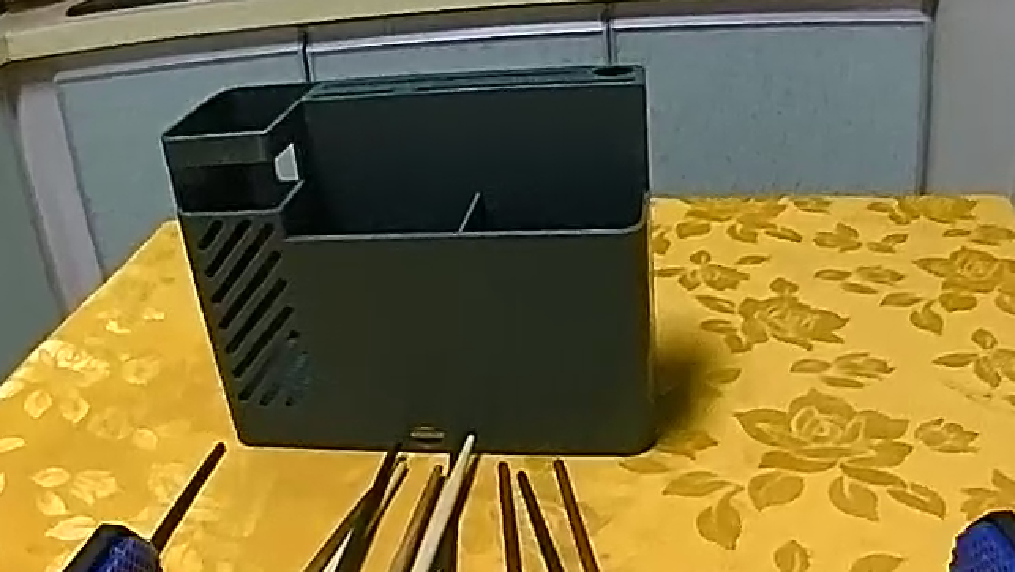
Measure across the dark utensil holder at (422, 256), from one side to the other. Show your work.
Actual span ≈ 16.9 cm
Opposite edges: (403, 77), (414, 442)
Apparent span = √((414 − 403)² + (442 − 77)²) = 365 px
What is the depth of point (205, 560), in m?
0.392
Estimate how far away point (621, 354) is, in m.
0.421
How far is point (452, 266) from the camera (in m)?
0.408
